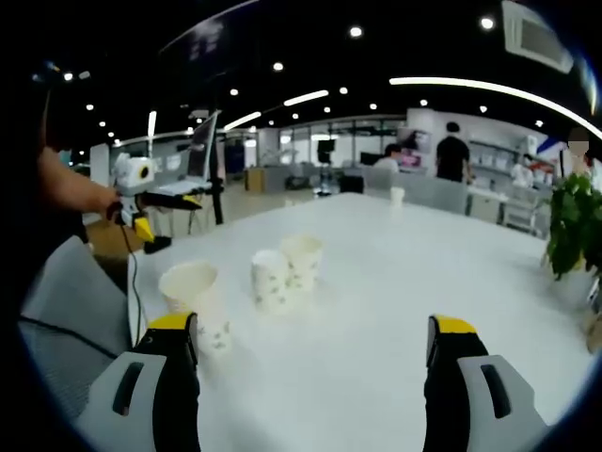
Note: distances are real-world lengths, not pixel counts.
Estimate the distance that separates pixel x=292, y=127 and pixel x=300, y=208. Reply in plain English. Somewhere around 5.279 metres.
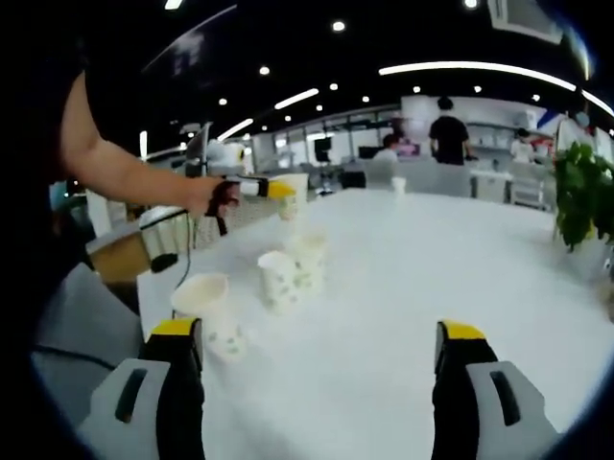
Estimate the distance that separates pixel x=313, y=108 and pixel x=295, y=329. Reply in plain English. Somewhere around 5.942 metres.
